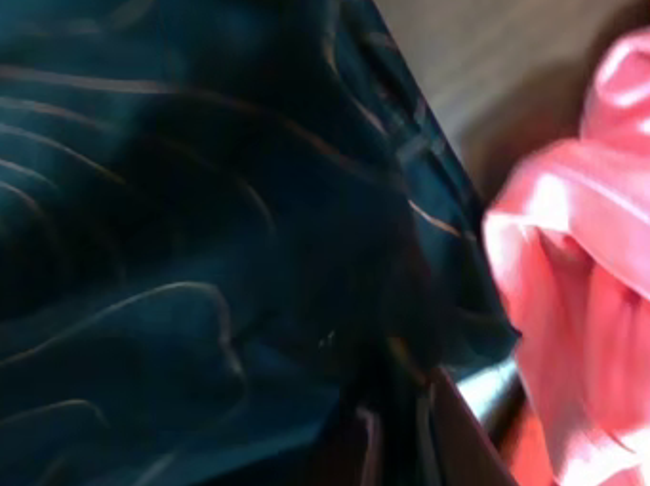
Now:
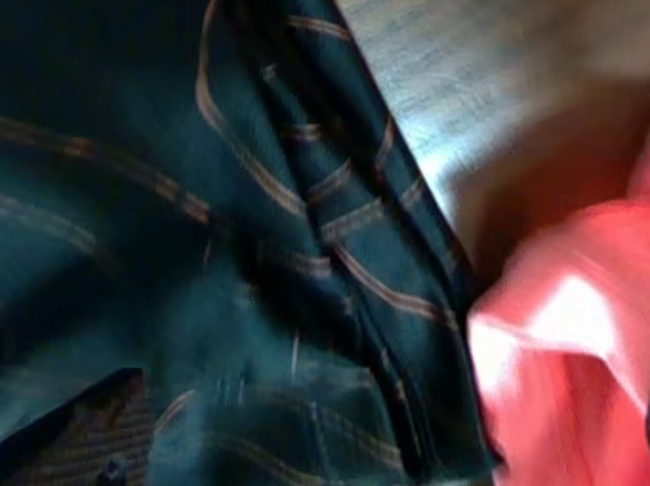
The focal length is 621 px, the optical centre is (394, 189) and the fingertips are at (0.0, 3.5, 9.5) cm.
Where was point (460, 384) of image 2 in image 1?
[480, 282]
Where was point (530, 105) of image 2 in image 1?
[507, 82]
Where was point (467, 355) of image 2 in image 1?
[483, 255]
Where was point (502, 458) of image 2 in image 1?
[519, 324]
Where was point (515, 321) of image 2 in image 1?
[515, 211]
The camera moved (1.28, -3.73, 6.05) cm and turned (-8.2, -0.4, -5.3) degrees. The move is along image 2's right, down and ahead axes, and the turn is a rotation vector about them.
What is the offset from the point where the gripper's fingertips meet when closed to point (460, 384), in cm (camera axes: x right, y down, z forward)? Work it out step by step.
Same point in image 1: (480, 282)
Lens distortion: small
Without the rotation = (480, 282) rotated by (8.2, 0.4, 5.3) degrees = (479, 200)
Parallax in y = 200 − 384 = -184 px
Pixels from centre = 200 − 189 = 11 px
Depth = (focal length × move down − pixels from centre × move ahead) / parallax = (621 × (-3.73) − 11 × 6.05) / (-184) = (-2316.33 − 66.55) / (-184) = -2382.88 / (-184) = 13.0 cm
Right of the camera = (x − centre x) × depth / focal length = (460 − 394) × 13.0 / 621 = 1.4 cm
Down from the camera = (y − centre y) × depth / focal length = (384 − 189) × 13.0 / 621 = 4.1 cm
From the fingertips = (right, down, depth) − fingertips = (1.4, 4.1, 13.0) − (0.0, 3.5, 9.5) = (1.4, 0.6, 3.5) cm
Between the fingers? no
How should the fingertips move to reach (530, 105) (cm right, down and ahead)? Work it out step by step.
Same point in image 1: (507, 82)
Lens distortion: small
Without the rotation = (507, 82) rotated by (8.2, 0.4, 5.3) degrees = (529, -1)
Parallax in y = -1 − 105 = -106 px
Pixels from centre = -1 − 189 = -190 px
Depth = (focal length × move down − pixels from centre × move ahead) / parallax = (621 × (-3.73) − (-190) × 6.05) / (-106) = (-2316.33 − (-1149.5)) / (-106) = -1166.83 / (-106) = 11.0 cm
Right of the camera = (x − centre x) × depth / focal length = (530 − 394) × 11.0 / 621 = 2.4 cm
Down from the camera = (y − centre y) × depth / focal length = (105 − 189) × 11.0 / 621 = -1.5 cm
From the fingertips = (right, down, depth) − fingertips = (2.4, -1.5, 11.0) − (0.0, 3.5, 9.5) = (2.4, -5.0, 1.5) cm
Between the fingers? no
